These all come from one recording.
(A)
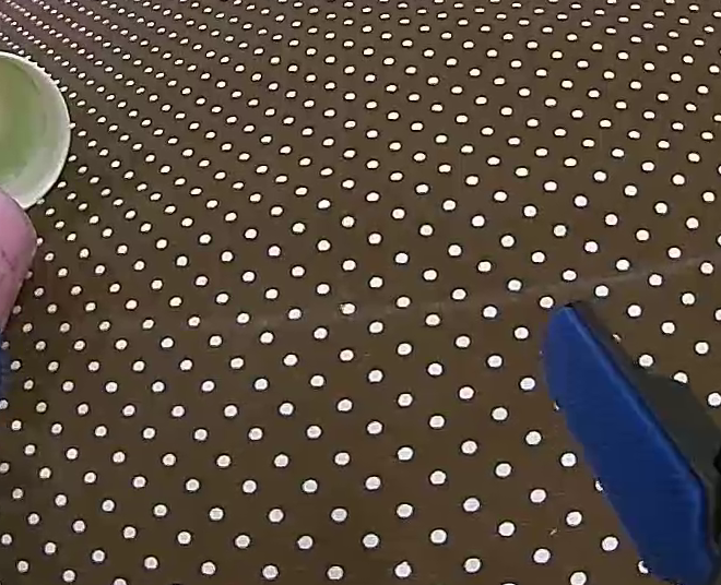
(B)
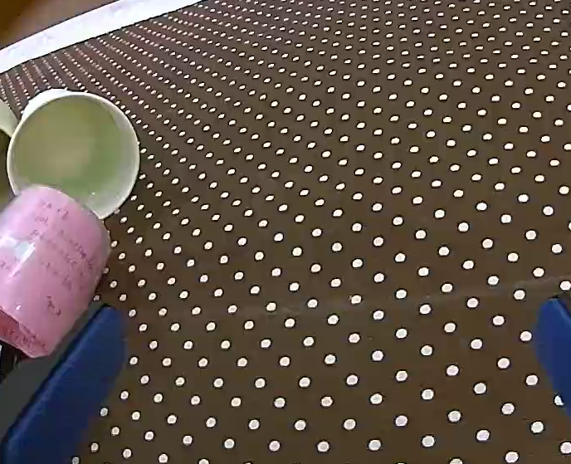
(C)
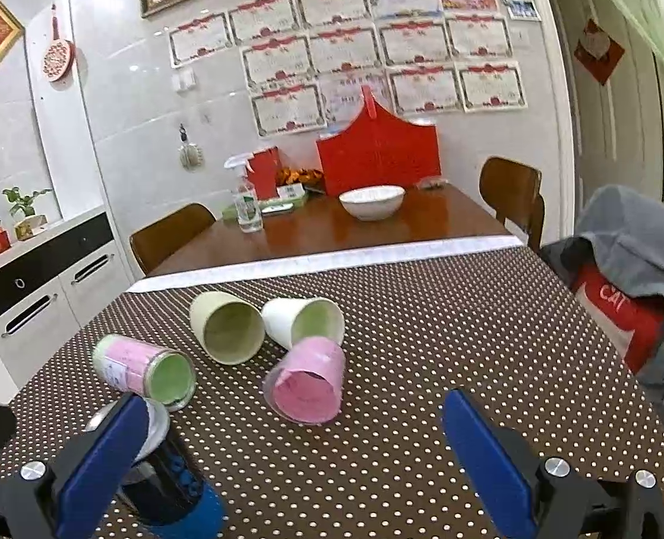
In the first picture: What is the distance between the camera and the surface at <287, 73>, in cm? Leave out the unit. 28.7
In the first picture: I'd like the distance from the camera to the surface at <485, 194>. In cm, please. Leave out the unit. 22.6
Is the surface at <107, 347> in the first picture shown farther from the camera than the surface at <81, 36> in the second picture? no
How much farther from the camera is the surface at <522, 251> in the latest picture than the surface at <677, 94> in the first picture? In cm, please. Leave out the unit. 36.0
